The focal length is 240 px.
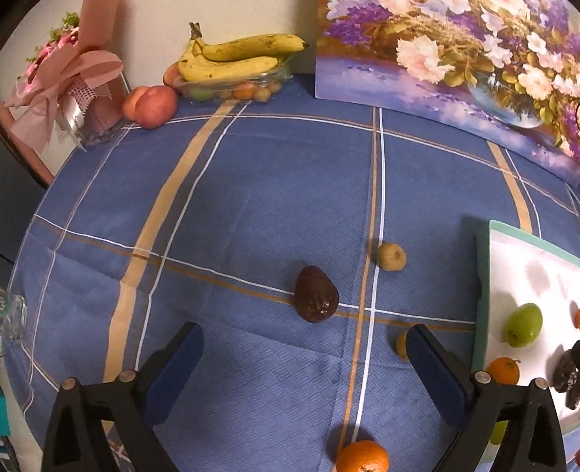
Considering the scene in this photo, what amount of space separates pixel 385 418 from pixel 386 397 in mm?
18

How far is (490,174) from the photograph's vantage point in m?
0.237

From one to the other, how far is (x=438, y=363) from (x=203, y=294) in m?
0.184

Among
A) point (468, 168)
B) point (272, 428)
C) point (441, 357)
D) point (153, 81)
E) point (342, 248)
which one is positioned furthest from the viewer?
point (153, 81)

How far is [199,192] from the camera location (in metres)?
0.250

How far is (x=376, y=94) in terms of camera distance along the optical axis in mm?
295

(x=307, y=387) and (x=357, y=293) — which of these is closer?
(x=307, y=387)

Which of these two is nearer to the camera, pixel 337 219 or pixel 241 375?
pixel 241 375

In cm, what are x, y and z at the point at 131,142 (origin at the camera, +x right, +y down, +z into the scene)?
(-26.9, -16.2, 32.6)

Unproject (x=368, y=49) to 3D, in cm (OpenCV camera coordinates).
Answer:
(10.2, -25.7, 24.7)

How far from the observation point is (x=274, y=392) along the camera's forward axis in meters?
0.156

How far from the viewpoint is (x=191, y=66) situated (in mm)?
292

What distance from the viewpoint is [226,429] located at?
142 millimetres

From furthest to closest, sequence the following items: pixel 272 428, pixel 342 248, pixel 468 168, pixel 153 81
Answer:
pixel 153 81 > pixel 468 168 > pixel 342 248 > pixel 272 428

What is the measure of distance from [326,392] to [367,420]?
0.041 meters

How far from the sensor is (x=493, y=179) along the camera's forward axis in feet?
0.761

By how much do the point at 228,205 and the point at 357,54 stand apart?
268mm

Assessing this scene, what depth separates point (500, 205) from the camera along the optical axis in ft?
0.695

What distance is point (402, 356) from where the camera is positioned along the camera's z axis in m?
0.160

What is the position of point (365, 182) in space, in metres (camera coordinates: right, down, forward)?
(0.077, -0.056, 0.238)

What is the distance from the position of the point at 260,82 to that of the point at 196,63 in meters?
0.115

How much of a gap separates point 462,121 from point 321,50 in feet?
0.770
